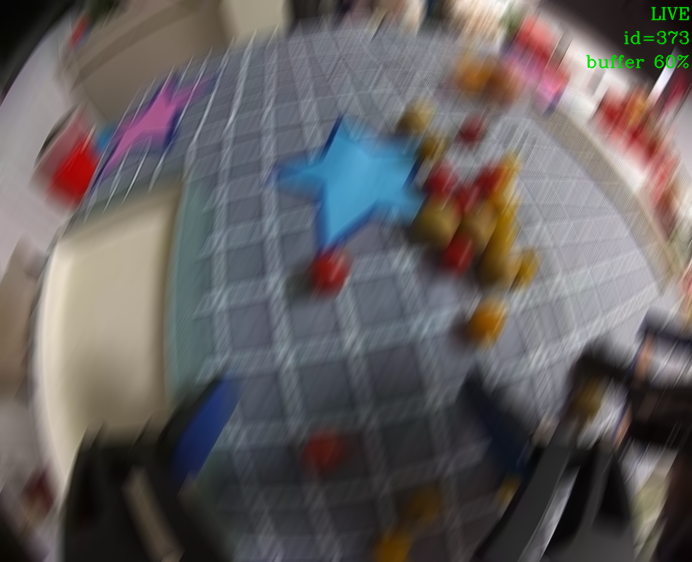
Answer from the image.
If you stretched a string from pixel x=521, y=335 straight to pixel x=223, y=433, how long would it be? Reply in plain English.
Looks like 19.7 cm.

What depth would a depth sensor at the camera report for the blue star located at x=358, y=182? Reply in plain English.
The depth is 18.0 cm.

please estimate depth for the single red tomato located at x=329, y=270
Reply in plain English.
It's about 14.2 cm away.

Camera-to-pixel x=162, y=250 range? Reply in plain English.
It's roughly 16.7 cm from the lens.

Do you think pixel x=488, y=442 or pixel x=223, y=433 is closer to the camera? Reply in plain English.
It looks like pixel x=488, y=442 is nearer.

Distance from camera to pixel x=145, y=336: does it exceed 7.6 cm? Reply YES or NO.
YES

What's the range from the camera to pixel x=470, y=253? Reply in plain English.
Somewhere near 14.7 cm.

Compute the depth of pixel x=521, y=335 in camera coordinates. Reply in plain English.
About 14.7 cm from the camera.

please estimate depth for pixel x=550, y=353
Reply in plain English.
It's 14.2 cm away.

